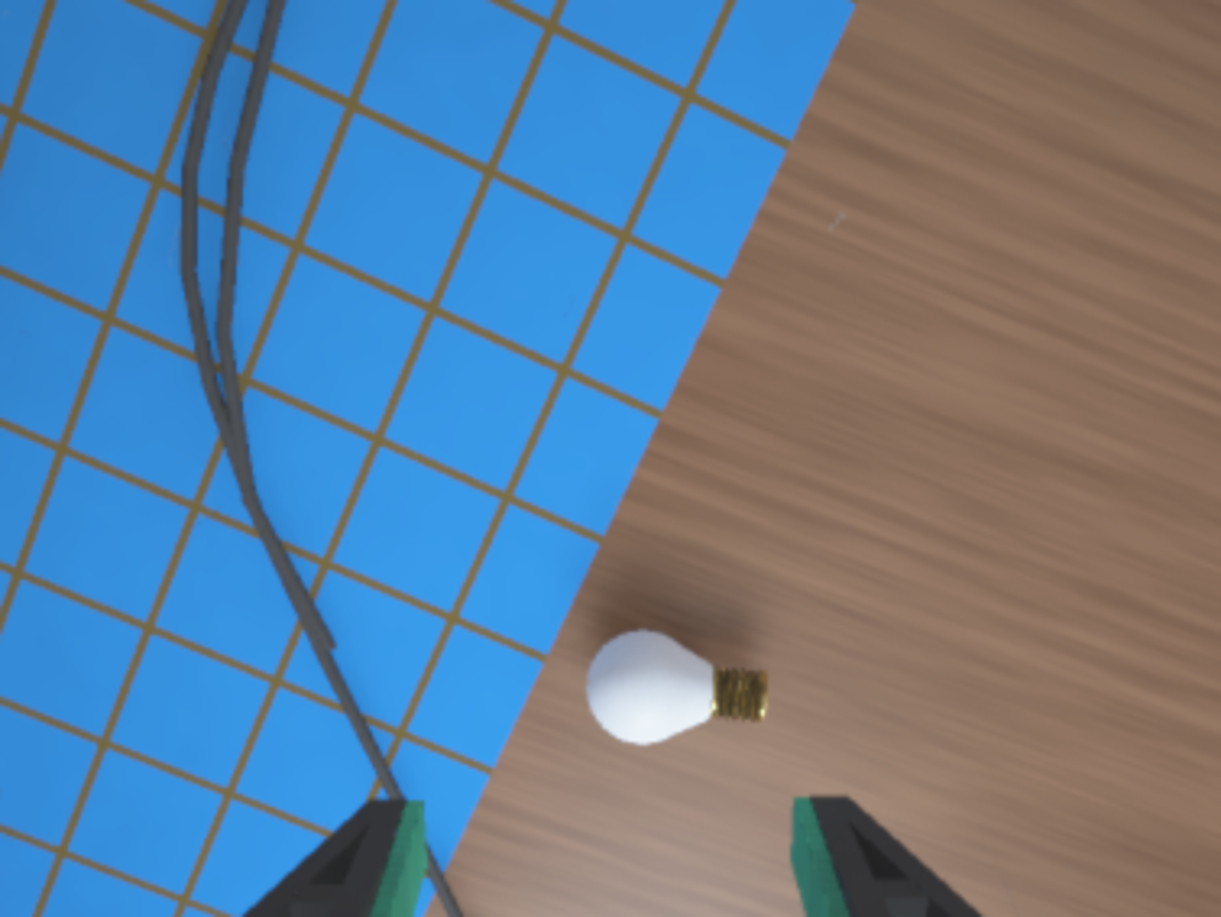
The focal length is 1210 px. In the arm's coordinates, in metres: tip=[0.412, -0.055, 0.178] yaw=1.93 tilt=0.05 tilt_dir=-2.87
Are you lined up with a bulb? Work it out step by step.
Bulb: pixel (665, 688)
Where the gripper would land: (604, 578)
Offset right in the picture ≈ 0.013 m
Offset up in the picture ≈ -0.018 m
Picture right, in the arm's axes = (cos(yaw), sin(yaw)) = (cos(1.93), sin(1.93)) = (-0.352, 0.936)
Picture up, in the arm's axes = (-sin(yaw), cos(yaw)) = (-0.936, -0.352)
Move = offset right × picture right + offset up × picture up = 0.013 × (-0.352, 0.936) + (-0.018) × (-0.936, -0.352) = (0.012, 0.019) m
New position = tip + move = (0.412, -0.055) + (0.012, 0.019) = (0.424, -0.036) m
Distance to move = √(0.012² + 0.019²) = 0.022 m
Lined up (within 0.02 m)? 0.022 ≥ 0.02, so no
